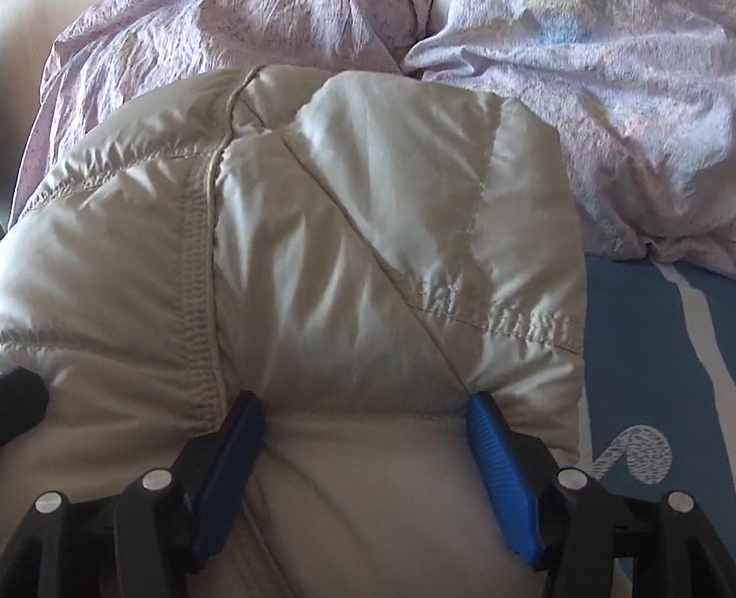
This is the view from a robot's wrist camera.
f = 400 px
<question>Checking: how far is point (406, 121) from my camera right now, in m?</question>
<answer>~0.134 m.</answer>
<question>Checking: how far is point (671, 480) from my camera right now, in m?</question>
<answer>~0.149 m.</answer>
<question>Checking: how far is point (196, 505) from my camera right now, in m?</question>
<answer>~0.067 m.</answer>
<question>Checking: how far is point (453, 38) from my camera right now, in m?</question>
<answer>~0.275 m.</answer>
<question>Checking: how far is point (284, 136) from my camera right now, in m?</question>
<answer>~0.140 m.</answer>
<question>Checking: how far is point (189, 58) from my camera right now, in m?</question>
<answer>~0.298 m.</answer>
